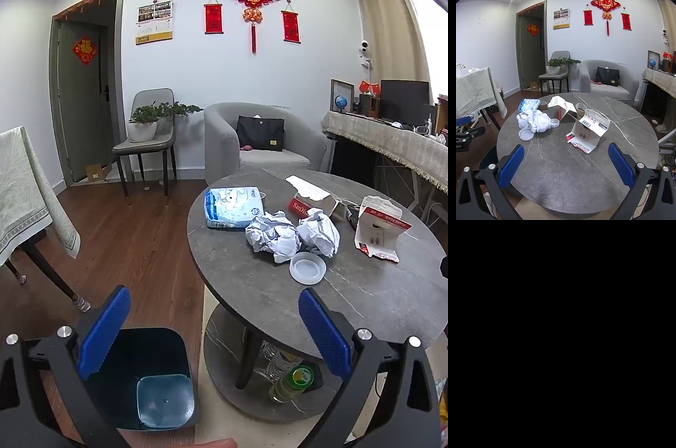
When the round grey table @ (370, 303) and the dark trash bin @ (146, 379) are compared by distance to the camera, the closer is the round grey table.
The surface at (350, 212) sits 0.30 m from the camera.
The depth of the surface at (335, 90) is 1.35 m.
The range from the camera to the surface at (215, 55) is 1.26 m.
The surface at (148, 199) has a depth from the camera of 1.51 m.
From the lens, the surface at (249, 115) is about 1.35 m away.
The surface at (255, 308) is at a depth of 0.18 m.
